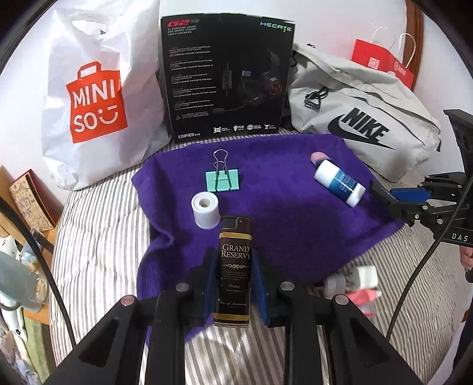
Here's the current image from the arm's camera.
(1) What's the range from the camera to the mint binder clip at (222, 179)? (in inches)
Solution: approximately 9.1 inches
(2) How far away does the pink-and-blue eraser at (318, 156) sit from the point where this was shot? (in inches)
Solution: approximately 10.6 inches
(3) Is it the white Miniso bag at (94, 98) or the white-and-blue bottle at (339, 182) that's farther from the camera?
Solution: the white-and-blue bottle
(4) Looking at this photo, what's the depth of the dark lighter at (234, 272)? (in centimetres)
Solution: approximately 10.8 centimetres
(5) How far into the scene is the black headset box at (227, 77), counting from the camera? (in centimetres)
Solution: approximately 23.6 centimetres
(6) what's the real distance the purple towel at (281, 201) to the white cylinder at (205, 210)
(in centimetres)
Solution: approximately 10.2 centimetres
